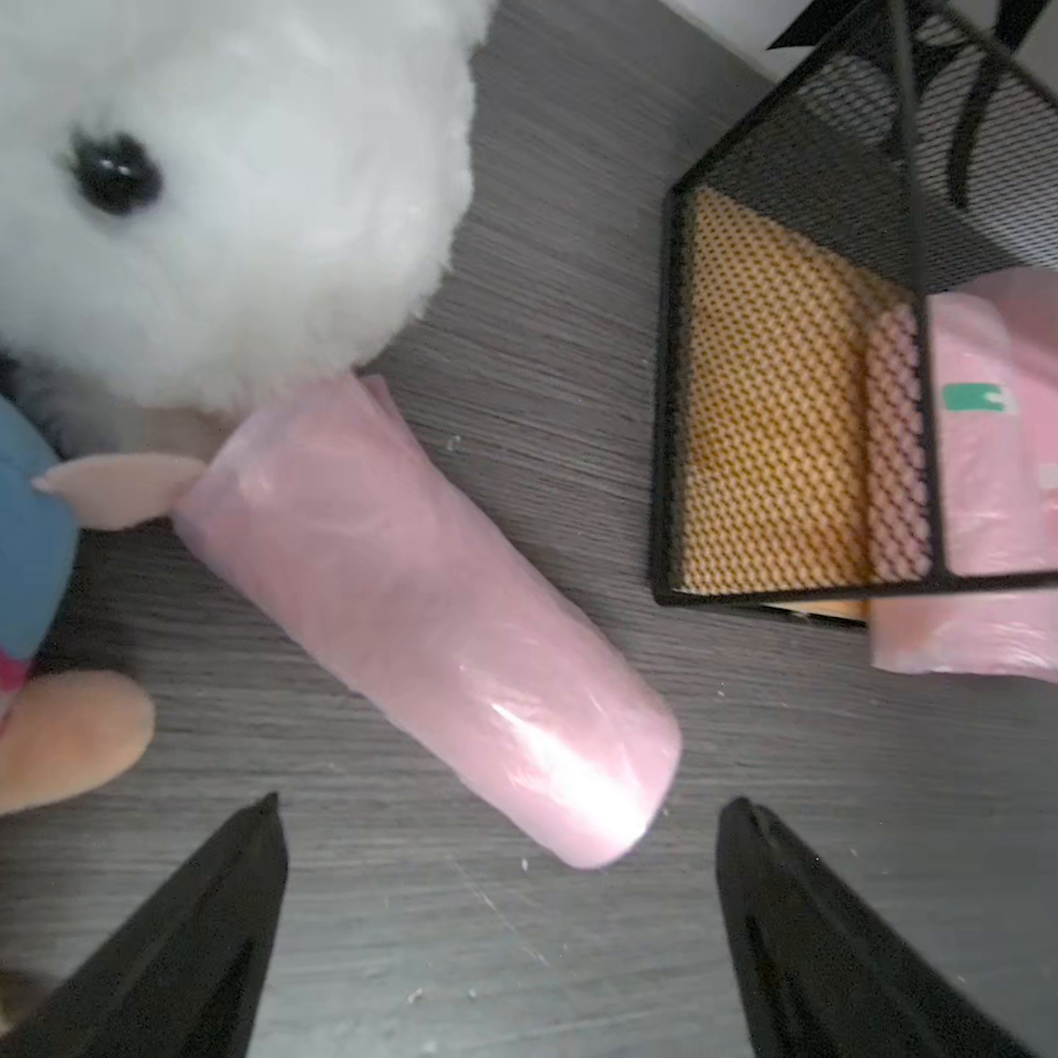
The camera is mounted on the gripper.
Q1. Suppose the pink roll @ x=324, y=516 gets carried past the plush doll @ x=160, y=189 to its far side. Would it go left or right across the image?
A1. left

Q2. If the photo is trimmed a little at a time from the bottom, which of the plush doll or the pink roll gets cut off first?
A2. the pink roll

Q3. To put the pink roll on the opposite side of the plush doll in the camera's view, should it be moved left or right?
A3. left

